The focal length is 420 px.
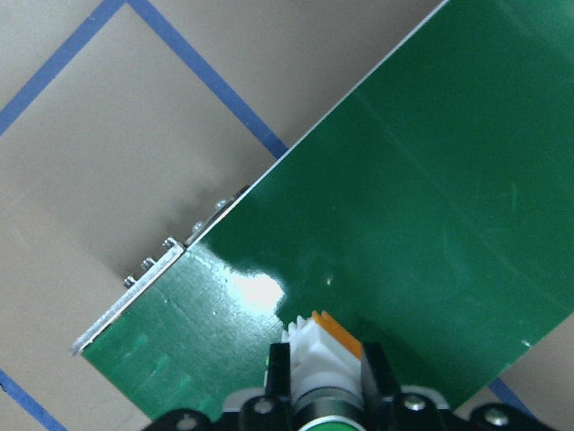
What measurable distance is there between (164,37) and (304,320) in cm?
18.4

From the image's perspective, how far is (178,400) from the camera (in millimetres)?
211

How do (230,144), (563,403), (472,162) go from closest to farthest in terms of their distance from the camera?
(472,162)
(230,144)
(563,403)

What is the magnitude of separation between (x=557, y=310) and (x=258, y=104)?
7.62 inches

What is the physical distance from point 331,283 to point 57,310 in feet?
0.629

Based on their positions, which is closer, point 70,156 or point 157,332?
point 157,332

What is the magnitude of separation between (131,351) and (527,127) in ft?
0.700

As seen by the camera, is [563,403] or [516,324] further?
[563,403]

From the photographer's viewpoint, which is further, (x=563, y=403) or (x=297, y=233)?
(x=563, y=403)

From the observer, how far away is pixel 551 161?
0.189 meters

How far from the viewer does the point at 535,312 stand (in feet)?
0.652

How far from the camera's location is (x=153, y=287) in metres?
0.202

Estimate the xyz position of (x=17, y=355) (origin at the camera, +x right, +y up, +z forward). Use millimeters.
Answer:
(-180, -94, 285)

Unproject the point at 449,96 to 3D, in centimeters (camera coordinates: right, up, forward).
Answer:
(7.3, 5.3, 18.7)

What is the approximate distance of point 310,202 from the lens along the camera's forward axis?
7.69 inches

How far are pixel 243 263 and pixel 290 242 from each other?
0.081 ft

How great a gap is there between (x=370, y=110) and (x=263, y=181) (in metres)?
0.058

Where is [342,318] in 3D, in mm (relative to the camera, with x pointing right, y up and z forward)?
(27, -50, 202)

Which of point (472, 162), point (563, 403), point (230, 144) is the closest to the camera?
point (472, 162)

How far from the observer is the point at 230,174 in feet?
0.868

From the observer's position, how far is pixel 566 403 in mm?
283

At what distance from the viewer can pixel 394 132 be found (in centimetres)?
19.0

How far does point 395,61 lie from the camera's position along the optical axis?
0.610ft
